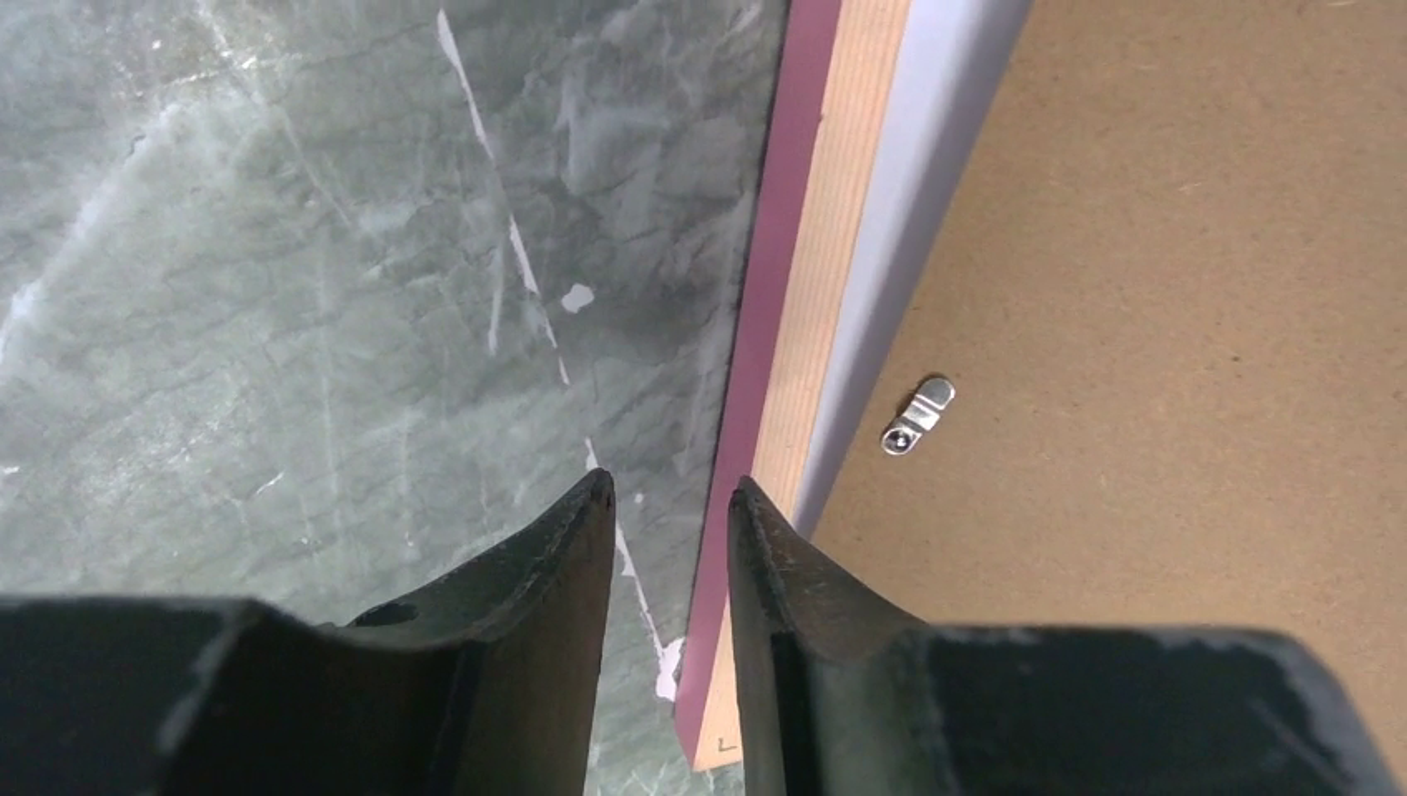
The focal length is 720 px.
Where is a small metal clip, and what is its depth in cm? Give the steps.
Position in the image: (934, 393)
Endpoints: (890, 453), (947, 380)
Apparent span = √((947 - 890)² + (453 - 380)²) = 93 px
Actual span ≈ 2.5 cm
Depth = focal length × actual span / apparent span = 720 × 2.5 / 93 = 19.4 cm
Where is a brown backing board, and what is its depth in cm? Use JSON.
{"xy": [1155, 476], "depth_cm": 17.9}
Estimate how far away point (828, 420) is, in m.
0.19
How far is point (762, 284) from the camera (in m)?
0.17
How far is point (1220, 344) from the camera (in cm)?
16.0
